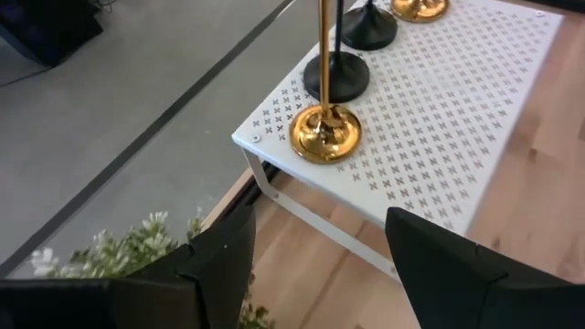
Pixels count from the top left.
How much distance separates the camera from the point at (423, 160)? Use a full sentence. Relative to the camera, the point at (423, 160) sits at a depth of 25.6 centimetres.
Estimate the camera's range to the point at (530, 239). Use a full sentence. The range from the camera to the point at (530, 239) is 36.2 centimetres.
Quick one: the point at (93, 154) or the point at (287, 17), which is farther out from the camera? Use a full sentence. Between the point at (93, 154) and the point at (287, 17), the one that lies farther from the camera is the point at (287, 17).
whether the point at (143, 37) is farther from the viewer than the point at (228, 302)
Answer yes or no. yes
